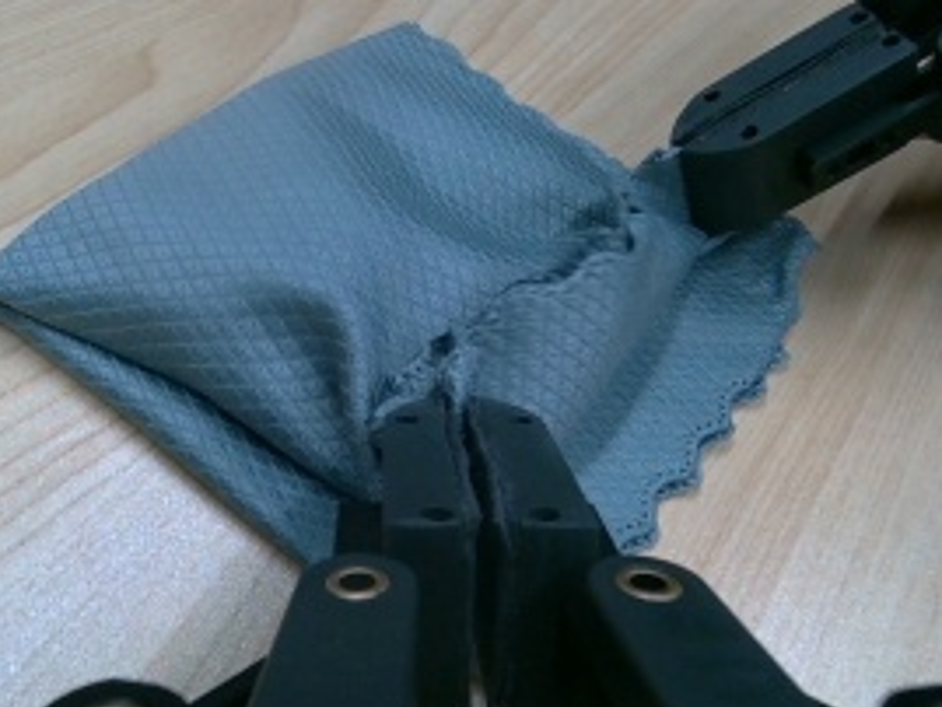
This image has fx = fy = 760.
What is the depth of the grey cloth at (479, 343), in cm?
12.7
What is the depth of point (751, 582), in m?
0.123
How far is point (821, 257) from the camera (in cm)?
17.4
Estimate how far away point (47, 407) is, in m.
0.122
